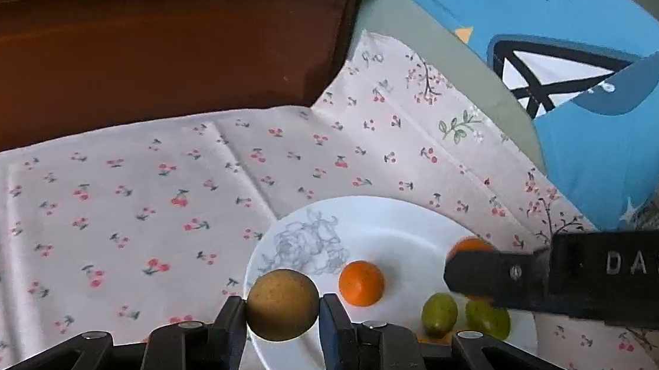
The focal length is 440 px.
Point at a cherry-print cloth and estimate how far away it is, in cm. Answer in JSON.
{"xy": [51, 217], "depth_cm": 29.2}
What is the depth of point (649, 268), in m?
0.08
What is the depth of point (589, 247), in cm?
10.1
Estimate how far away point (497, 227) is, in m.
0.33
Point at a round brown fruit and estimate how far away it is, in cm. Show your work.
Location: (281, 304)
Edges: (278, 342), (285, 269)
Size in the image = √((285 − 278)² + (342 − 269)²) = 73 px
Physical size ≈ 2.6 cm
Depth = focal length × physical size / size in the image = 440 × 2.6 / 73 = 15.7 cm
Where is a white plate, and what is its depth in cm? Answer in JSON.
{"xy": [403, 222], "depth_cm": 34.5}
